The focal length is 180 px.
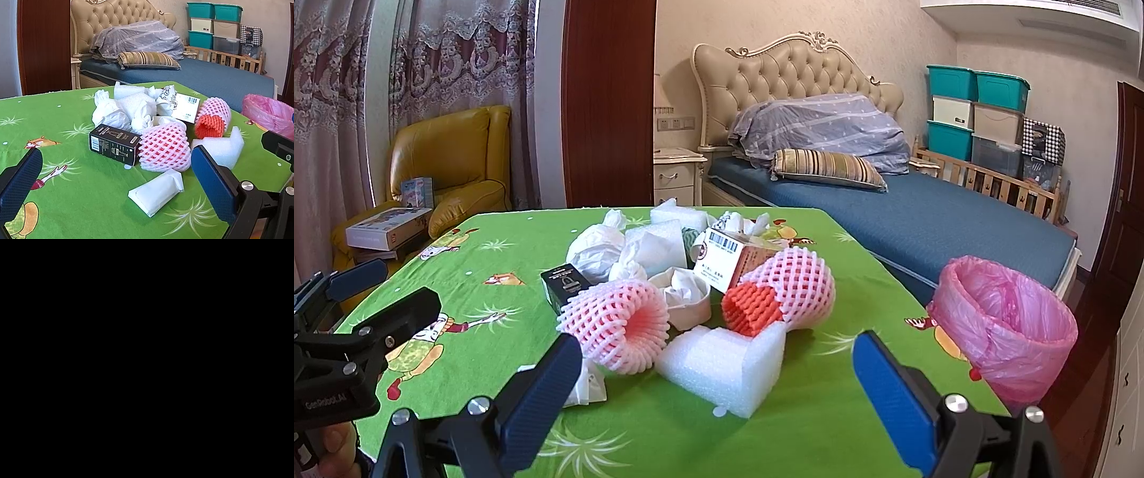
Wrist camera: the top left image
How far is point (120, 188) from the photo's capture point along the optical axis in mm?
242

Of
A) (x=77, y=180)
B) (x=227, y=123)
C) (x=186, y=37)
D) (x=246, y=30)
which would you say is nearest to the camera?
(x=77, y=180)

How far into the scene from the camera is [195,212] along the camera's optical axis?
0.215m

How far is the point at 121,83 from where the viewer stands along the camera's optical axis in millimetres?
1548

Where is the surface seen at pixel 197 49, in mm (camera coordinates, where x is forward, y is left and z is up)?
(3468, -1112, 1440)

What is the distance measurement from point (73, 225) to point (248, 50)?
358.2 cm

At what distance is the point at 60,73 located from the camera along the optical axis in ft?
2.667

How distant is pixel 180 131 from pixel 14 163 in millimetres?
285

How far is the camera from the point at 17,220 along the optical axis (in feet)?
0.506

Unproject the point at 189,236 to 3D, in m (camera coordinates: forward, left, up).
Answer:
(0.181, -0.059, -0.145)

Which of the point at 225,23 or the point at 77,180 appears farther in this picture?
the point at 225,23

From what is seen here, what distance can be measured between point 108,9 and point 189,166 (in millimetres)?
2334

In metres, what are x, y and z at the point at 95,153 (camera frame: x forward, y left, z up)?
(0.304, 0.089, -0.063)

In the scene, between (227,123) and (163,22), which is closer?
(227,123)

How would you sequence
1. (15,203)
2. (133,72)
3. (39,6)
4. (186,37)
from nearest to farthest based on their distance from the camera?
(15,203) < (39,6) < (133,72) < (186,37)

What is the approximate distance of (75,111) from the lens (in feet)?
1.446

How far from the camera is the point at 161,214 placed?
0.211 m

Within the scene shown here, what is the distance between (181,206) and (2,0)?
69.34 inches

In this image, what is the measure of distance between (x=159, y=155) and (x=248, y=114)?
1.383 ft

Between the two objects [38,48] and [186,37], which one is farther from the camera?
[186,37]

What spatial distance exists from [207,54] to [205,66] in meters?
1.627

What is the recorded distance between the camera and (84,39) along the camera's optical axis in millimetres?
1893

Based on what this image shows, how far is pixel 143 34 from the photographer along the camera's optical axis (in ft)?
6.384
